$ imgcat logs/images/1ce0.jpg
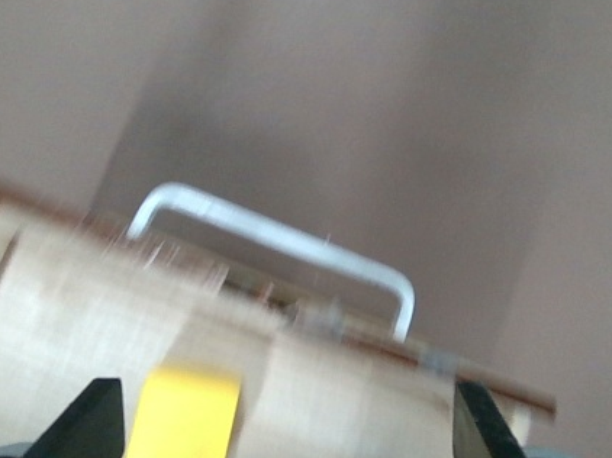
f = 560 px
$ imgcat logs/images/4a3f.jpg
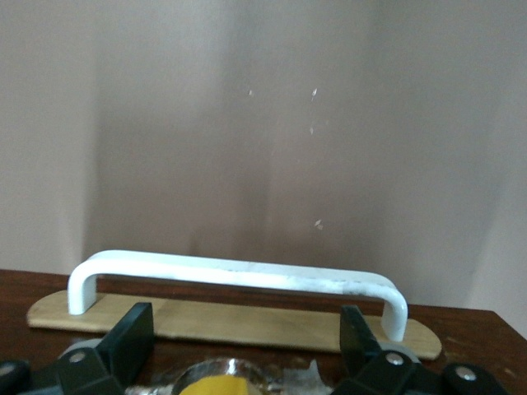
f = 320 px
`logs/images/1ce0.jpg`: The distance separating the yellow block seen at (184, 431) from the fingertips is 142 mm.
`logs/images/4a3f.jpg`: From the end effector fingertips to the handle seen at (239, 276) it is 29 mm.
